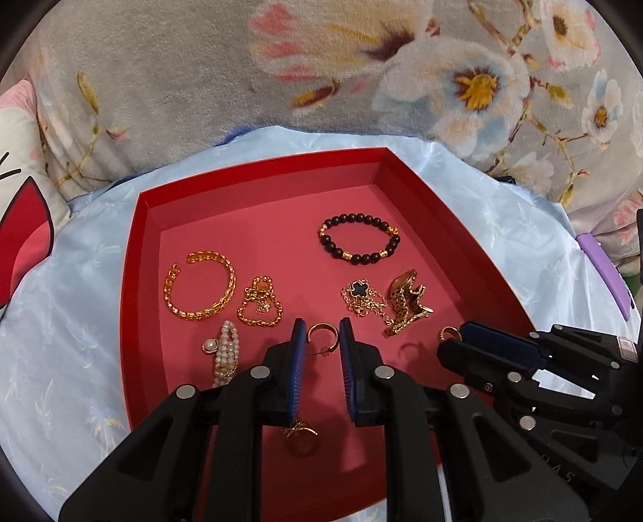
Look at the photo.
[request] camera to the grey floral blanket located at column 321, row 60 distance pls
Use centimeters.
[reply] The grey floral blanket located at column 321, row 60 sits about 19.1 cm away.
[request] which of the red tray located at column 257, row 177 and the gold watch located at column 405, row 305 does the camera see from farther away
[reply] The farther one is the red tray.
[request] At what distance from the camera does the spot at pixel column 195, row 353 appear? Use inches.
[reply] Approximately 5.5 in.
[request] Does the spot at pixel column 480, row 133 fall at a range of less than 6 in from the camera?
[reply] No.
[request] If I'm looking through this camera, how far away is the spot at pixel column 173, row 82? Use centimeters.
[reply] The depth is 18.1 cm.
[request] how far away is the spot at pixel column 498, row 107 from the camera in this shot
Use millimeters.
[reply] 214 mm.
